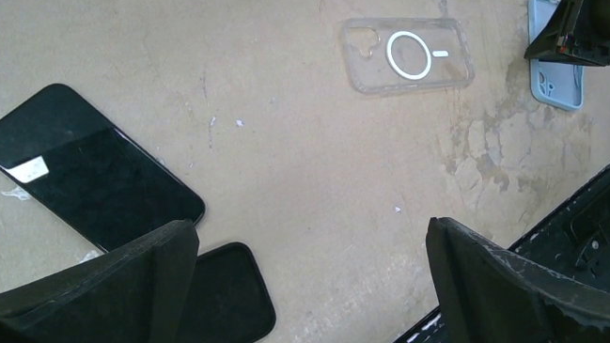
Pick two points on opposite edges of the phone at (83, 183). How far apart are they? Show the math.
True span ≈ 7.1 cm
Edges: (57, 215), (125, 135)
Span in the image = sqrt((125 - 57)^2 + (215 - 135)^2) = 105 px
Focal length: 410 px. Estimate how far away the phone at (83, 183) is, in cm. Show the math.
Distance from the camera = focal length * true span / span in the image = 410 * 7.1 / 105 = 27.7 cm
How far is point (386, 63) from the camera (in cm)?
41.2
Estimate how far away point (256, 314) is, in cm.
30.9
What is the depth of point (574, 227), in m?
0.450
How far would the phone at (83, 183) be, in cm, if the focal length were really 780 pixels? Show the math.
Distance from the camera = focal length * true span / span in the image = 780 * 7.1 / 105 = 52.7 cm
